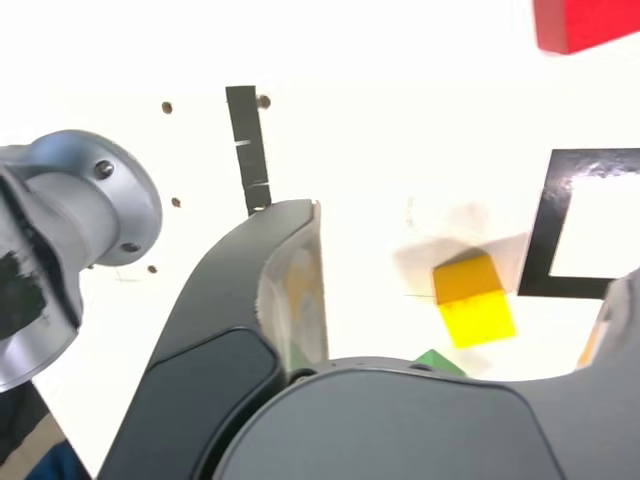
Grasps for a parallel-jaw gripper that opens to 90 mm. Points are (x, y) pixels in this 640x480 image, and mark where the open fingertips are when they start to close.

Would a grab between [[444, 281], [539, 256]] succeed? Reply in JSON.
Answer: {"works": false, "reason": "finger_hits_object"}

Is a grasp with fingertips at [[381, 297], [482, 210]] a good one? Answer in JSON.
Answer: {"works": false, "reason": "misses"}

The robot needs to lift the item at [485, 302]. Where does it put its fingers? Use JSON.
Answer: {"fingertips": [[402, 304], [541, 299]]}

